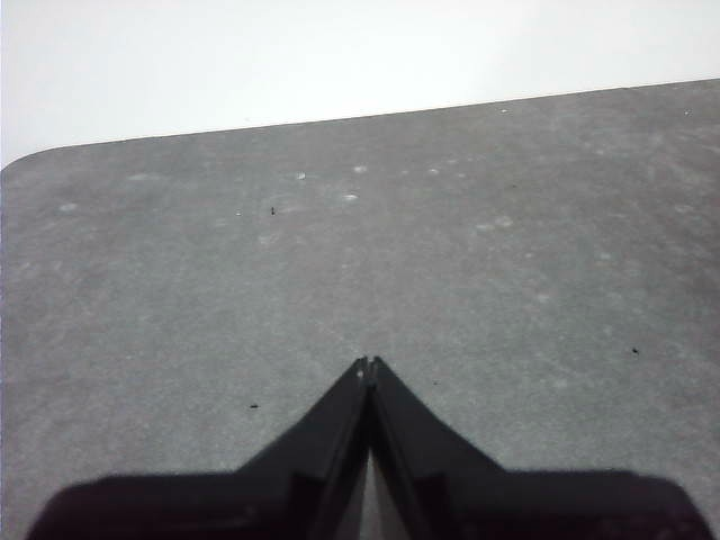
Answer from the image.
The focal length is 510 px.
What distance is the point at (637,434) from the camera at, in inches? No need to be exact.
10
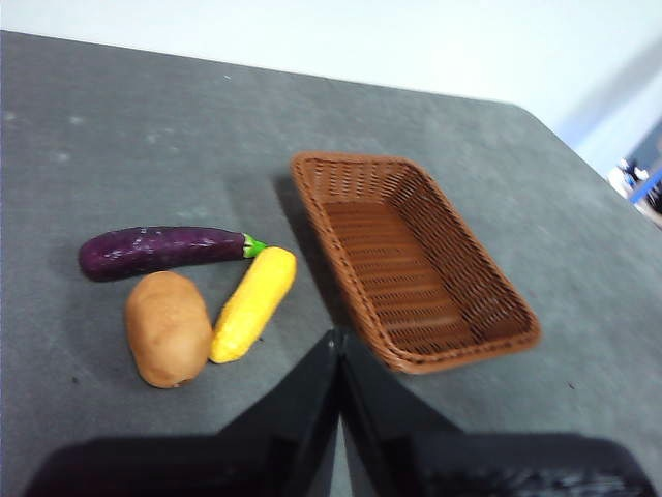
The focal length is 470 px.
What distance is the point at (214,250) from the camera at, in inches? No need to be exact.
17
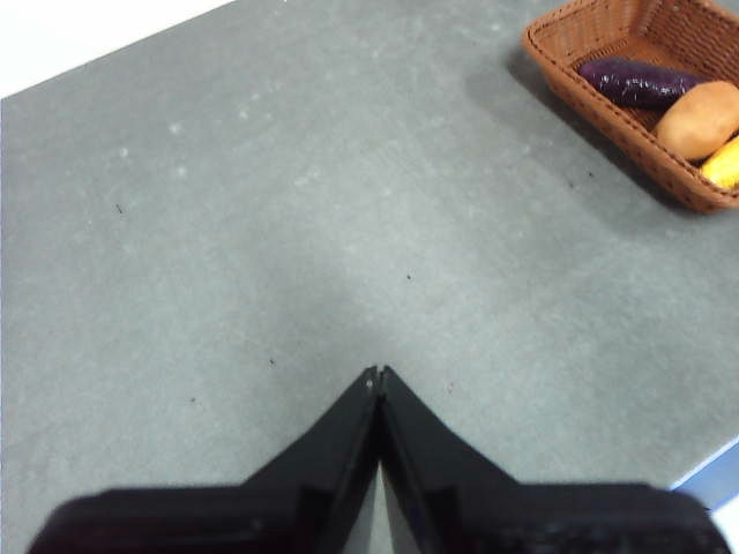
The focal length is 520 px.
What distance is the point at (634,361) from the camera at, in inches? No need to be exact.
17
